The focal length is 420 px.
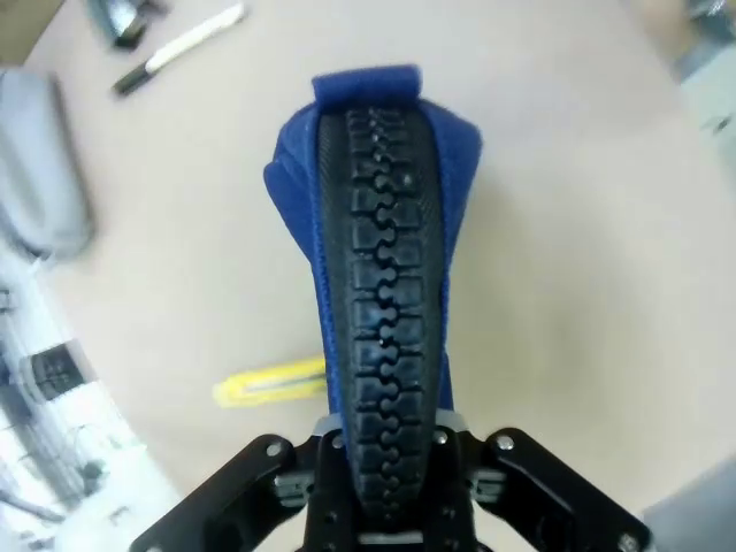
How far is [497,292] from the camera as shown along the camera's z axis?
0.262m

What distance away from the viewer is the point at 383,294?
8.2 centimetres

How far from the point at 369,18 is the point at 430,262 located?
9.26 inches

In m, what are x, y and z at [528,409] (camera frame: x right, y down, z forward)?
(0.114, 0.091, 0.274)

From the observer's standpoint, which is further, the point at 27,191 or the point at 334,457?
the point at 27,191

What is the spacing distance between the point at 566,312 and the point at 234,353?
0.821 feet

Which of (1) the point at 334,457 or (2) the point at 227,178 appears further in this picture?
(2) the point at 227,178

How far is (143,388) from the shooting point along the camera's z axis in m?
0.355

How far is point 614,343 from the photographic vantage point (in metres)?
0.250

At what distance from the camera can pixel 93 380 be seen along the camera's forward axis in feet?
1.228

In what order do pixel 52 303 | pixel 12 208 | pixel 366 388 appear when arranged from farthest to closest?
pixel 52 303 → pixel 12 208 → pixel 366 388

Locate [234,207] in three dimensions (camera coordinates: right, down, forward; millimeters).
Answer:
(-99, -55, 290)

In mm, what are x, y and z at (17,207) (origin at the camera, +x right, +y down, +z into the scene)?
(-293, -63, 253)

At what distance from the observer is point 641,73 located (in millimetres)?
209

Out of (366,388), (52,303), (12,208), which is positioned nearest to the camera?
(366,388)

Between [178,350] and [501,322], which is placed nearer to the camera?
[501,322]

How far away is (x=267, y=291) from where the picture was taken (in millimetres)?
299

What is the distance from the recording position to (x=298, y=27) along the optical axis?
0.251 m

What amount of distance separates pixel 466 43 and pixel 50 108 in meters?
0.383

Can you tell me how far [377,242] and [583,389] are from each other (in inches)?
9.84

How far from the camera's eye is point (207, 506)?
0.086 m

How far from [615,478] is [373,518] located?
0.948ft

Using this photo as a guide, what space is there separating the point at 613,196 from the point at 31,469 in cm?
100.9
